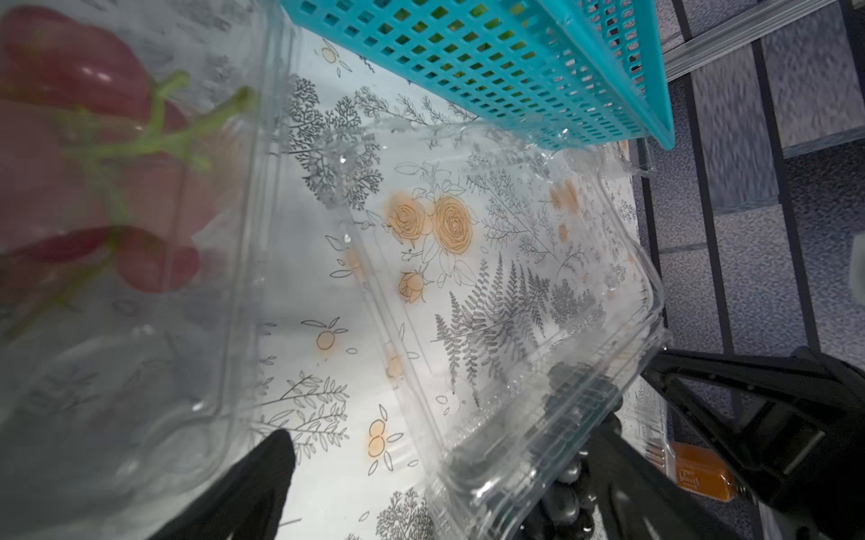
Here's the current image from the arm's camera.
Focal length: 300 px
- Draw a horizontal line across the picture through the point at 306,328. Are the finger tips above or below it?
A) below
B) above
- A)
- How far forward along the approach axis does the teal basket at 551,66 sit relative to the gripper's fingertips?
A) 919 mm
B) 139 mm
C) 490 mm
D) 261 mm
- B)
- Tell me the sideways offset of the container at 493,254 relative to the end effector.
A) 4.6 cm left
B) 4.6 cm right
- B)
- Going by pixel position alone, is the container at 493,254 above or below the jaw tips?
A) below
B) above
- B)
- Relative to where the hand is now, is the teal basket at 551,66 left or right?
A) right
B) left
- A)
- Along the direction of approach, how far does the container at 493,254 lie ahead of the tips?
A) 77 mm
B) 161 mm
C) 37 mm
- B)
